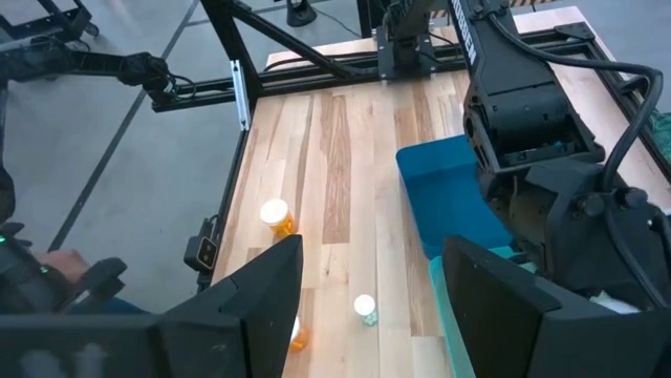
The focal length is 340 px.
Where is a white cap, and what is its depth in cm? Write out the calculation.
Pixel: (276, 208)
Endpoints: (260, 212), (287, 212)
Apparent size = 287 - 260 = 27 px
True size ≈ 4.6 cm
Distance = focal length × true size / apparent size = 340 × 4.6 / 27 = 57.9 cm
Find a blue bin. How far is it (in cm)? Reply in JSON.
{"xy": [436, 163], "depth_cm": 59.7}
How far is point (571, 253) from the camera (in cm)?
21.2
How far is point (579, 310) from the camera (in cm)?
6.0
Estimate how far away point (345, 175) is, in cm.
64.7
